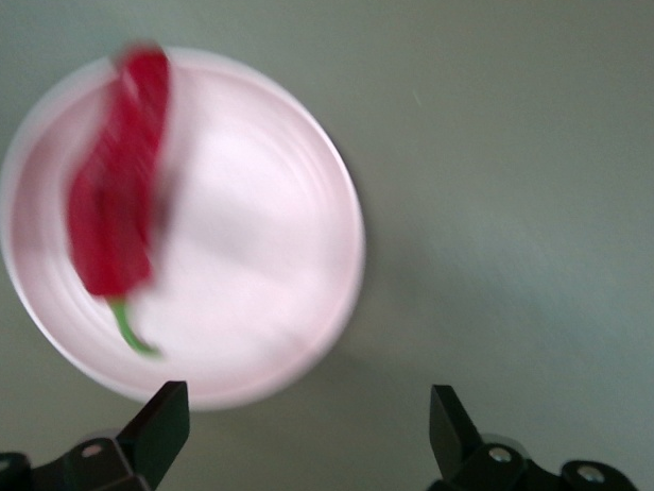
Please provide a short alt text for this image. A red pepper on a pale pink plate beneath a robotic gripper.
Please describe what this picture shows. A red pepper with a green stem rests on a pale pink plate on a grey-green surface, with two black gripper fingers visible at the bottom edge.
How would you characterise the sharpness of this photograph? Noticeably blurred, particularly the pepper.
Distance of the spot at <410, 129> from the lens? around 25.1 centimetres
From where this photo was taken, how far away is the chili pepper at <118, 188>? around 20.0 centimetres
